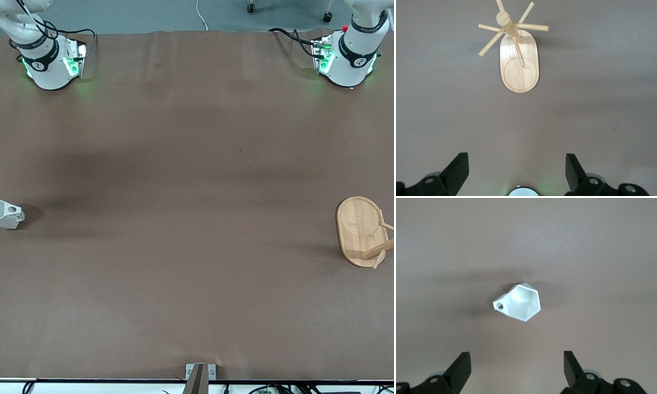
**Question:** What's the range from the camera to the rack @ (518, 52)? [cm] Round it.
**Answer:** ~43 cm.

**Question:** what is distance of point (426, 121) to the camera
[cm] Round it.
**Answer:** ~66 cm.

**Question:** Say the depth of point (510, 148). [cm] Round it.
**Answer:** ~67 cm.

